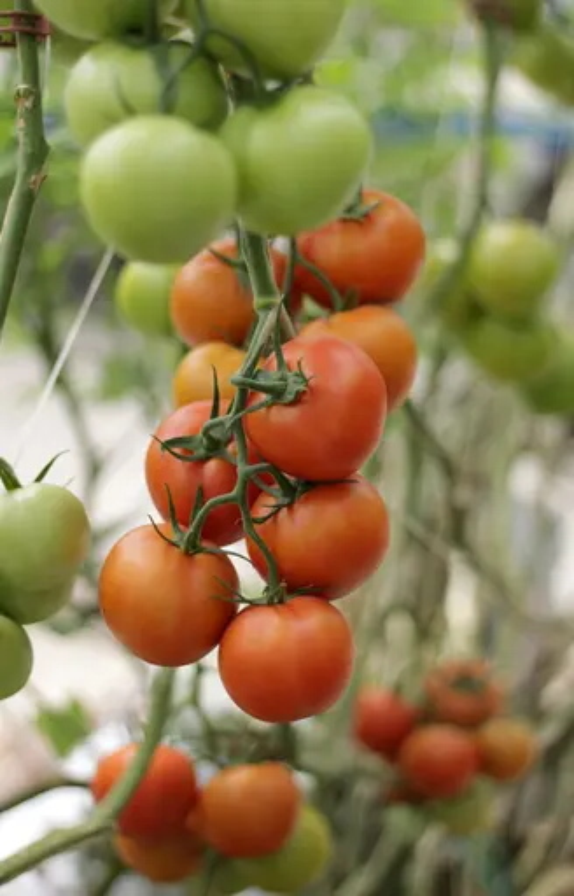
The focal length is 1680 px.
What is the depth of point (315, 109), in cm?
66.6
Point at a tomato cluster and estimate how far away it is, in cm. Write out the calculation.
Pixel: (447, 742)
Opposite edges: (361, 692), (510, 781)
Span in pixels = sqrt((510 - 361)^2 + (781 - 692)^2) = 174 px
True span ≈ 16.1 cm
Distance = focal length * true span / span in pixels = 1680 * 16.1 / 174 = 155.4 cm
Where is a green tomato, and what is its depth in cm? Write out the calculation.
Pixel: (140, 88)
Opposite edges: (65, 91), (223, 83)
Span in pixels = sqrt((223 - 65)^2 + (91 - 83)^2) = 158 px
True span ≈ 6.3 cm
Distance = focal length * true span / span in pixels = 1680 * 6.3 / 158 = 67.0 cm
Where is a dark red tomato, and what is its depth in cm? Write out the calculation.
Pixel: (322, 412)
Opposite edges: (291, 475), (356, 347)
Span in pixels = sqrt((356 - 291)^2 + (475 - 347)^2) = 144 px
True span ≈ 6.3 cm
Distance = focal length * true span / span in pixels = 1680 * 6.3 / 144 = 73.5 cm
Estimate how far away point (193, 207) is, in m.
0.636
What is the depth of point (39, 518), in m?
0.806
